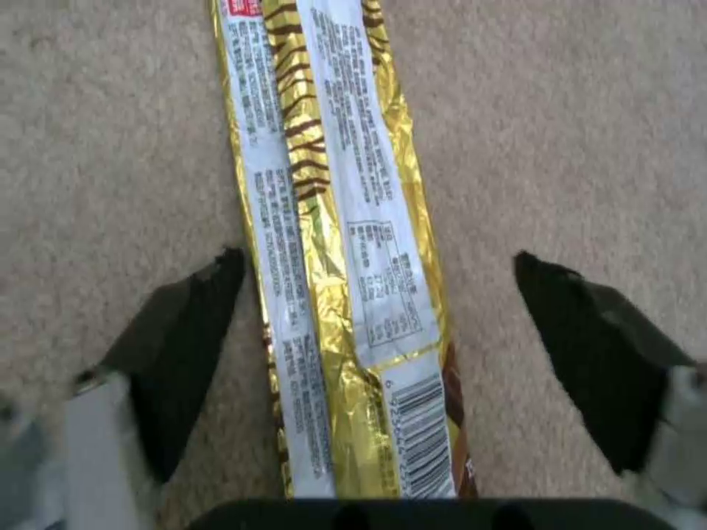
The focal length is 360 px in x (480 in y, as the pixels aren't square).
Straight-line distance, the surface at [238, 138] to the flat snack wrapper at [339, 244]: 4.2 cm.
In the real scene, the surface at [250, 432] and the surface at [381, 293] are separated by 5.3 cm, point to point.
Seen from the camera, the flat snack wrapper at [339, 244] lies at a depth of 11.6 cm.
